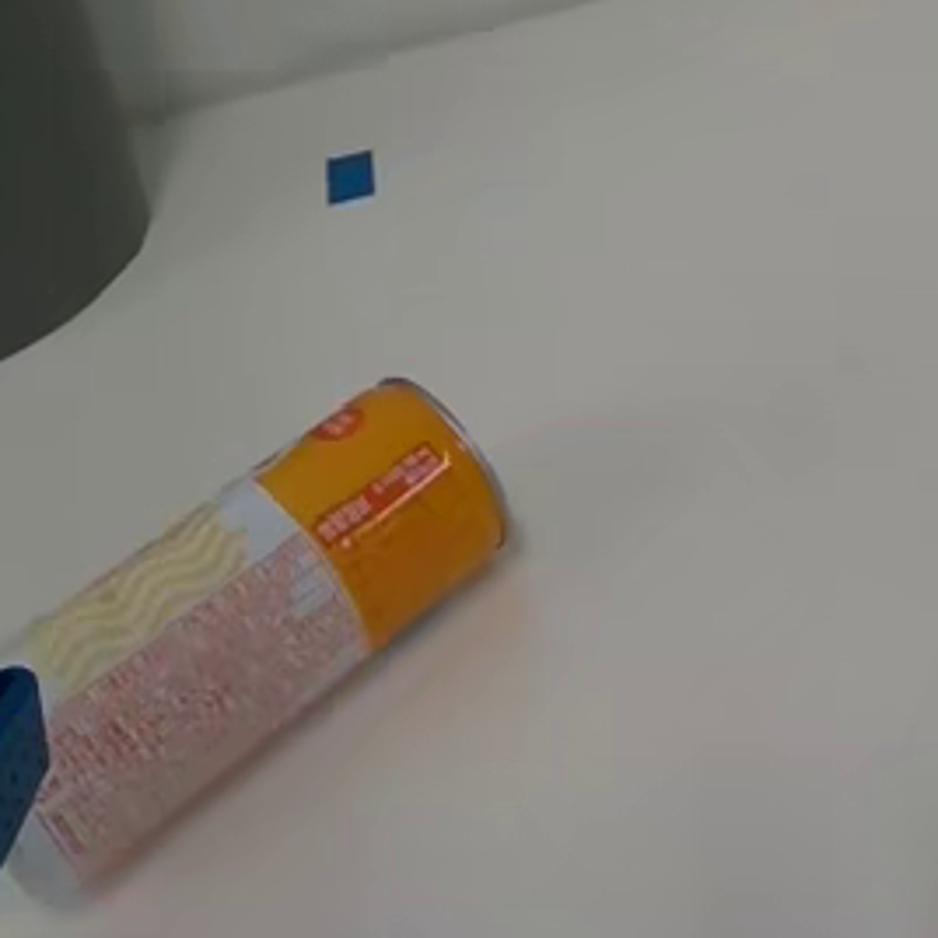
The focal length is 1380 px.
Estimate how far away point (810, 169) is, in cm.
47.8
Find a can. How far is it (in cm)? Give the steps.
Location: (232, 624)
Opposite edges: (154, 544), (297, 720)
Size in the image = √((297 − 154)² + (720 − 544)²) = 227 px
Actual size ≈ 5.2 cm
Depth = focal length × actual size / size in the image = 1380 × 5.2 / 227 = 31.6 cm
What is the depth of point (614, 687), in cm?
31.8
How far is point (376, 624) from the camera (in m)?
0.319
